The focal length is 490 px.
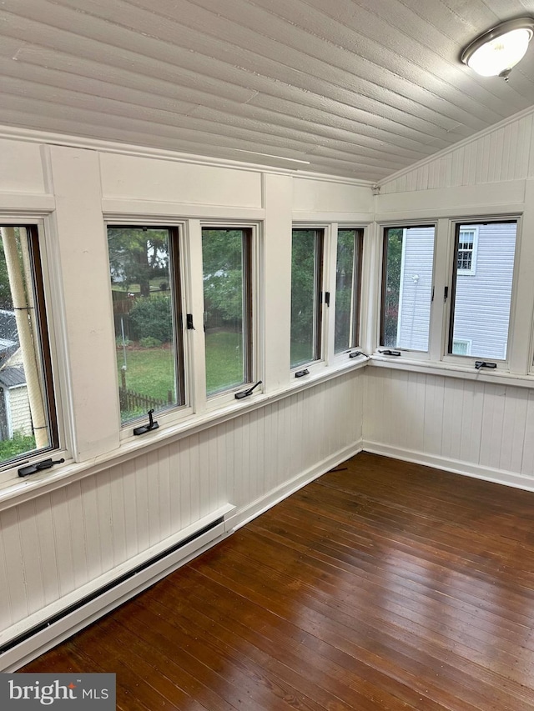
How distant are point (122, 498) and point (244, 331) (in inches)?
49.4

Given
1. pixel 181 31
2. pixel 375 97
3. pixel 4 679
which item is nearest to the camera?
pixel 181 31

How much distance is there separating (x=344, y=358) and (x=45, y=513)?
2589 millimetres

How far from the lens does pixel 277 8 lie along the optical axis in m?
1.60

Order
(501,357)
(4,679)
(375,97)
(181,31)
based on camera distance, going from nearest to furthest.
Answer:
1. (181,31)
2. (4,679)
3. (375,97)
4. (501,357)

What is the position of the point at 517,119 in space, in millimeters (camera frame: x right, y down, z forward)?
(1687, -1589, 3318)

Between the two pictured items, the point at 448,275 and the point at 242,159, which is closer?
the point at 242,159

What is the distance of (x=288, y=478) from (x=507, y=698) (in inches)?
74.7

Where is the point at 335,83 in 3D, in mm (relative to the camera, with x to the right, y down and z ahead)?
(311, -1229, 2229)

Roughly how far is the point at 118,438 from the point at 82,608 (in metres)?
0.78

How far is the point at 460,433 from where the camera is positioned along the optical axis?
3.95 m

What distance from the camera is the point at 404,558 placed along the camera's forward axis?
2873mm

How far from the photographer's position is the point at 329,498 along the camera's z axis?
3562 mm

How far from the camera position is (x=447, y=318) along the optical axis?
12.7 ft

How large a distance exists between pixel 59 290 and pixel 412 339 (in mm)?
2908

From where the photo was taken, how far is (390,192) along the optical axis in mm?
3953

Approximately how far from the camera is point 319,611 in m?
2.45

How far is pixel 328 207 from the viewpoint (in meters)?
3.55

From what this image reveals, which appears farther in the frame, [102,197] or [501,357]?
[501,357]

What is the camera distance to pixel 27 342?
210 centimetres

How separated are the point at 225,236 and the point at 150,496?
5.01 ft

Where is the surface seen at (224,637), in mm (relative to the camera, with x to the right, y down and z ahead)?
(-198, 1301, 2275)

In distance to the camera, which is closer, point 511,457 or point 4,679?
point 4,679
